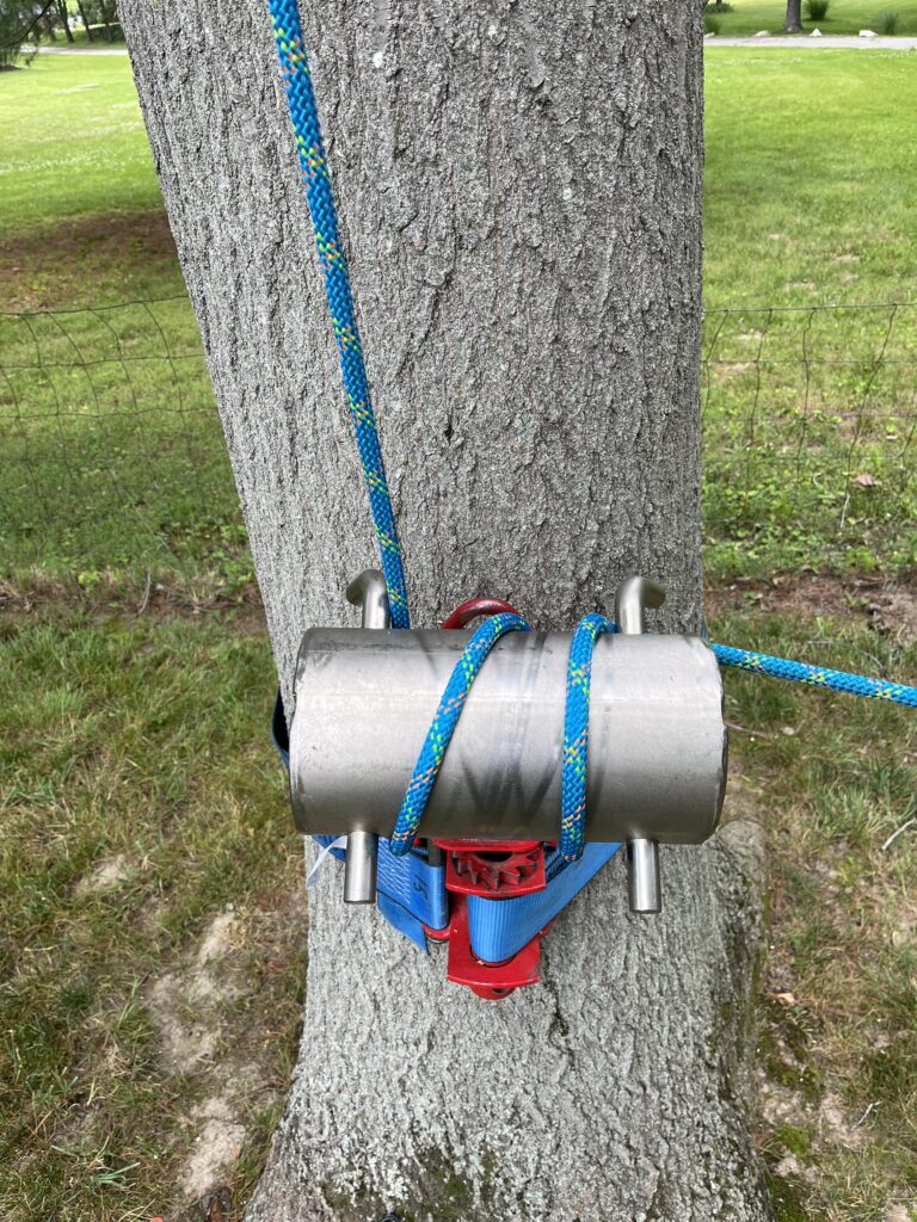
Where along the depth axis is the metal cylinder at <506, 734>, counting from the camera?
27.6 in.
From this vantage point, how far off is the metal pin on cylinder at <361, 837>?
28.5 in.
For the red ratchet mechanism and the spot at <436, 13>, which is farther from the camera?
The red ratchet mechanism.
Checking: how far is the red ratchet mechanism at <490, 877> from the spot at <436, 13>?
20.6 in.
